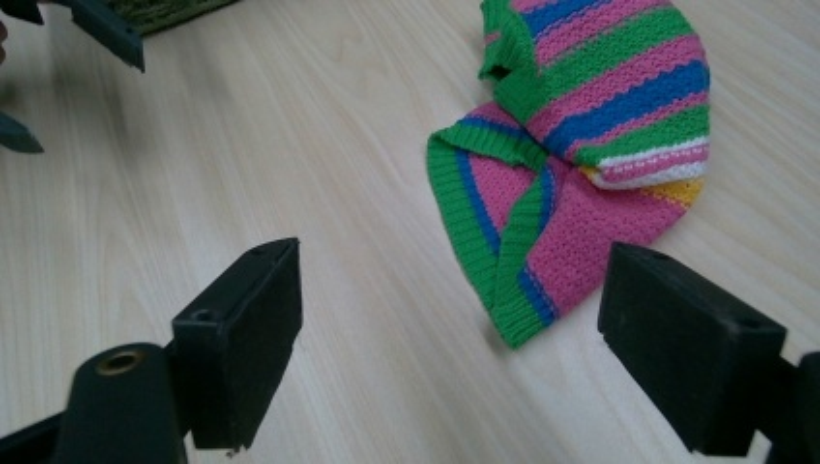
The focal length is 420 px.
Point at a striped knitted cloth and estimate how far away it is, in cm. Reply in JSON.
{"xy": [567, 167], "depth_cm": 20.8}
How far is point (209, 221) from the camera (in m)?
0.237
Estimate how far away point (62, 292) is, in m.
0.226
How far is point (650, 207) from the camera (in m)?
0.197
